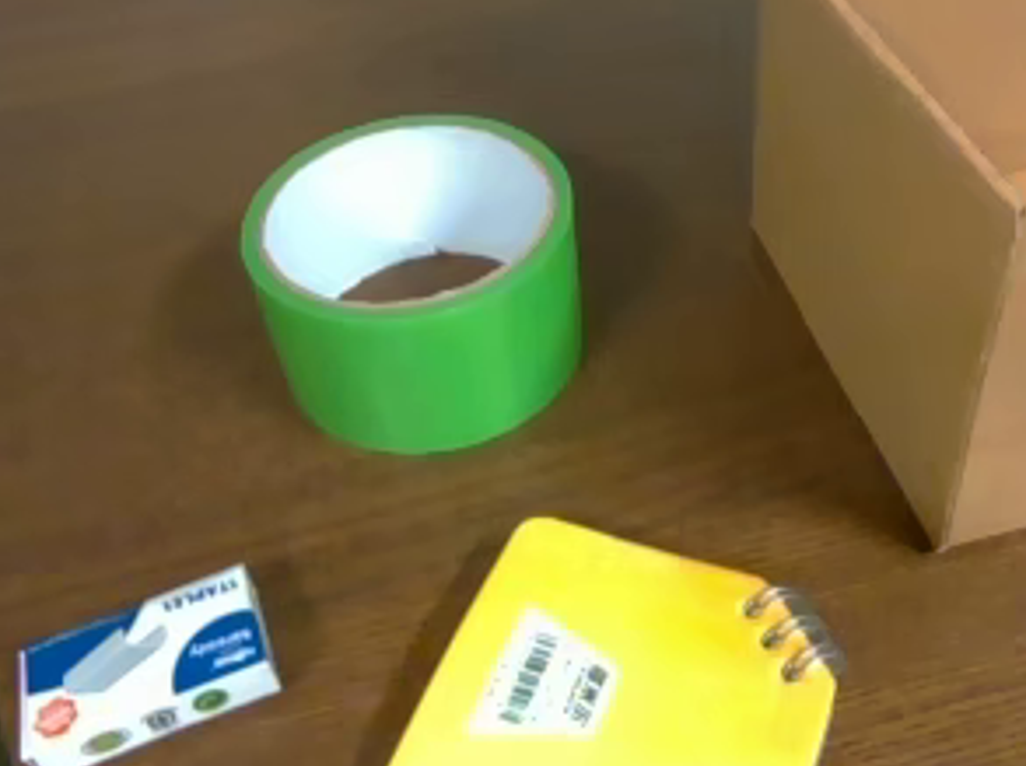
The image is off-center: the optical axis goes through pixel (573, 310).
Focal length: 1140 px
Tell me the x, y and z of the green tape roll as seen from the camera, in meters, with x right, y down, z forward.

(-0.035, 0.016, 0.285)

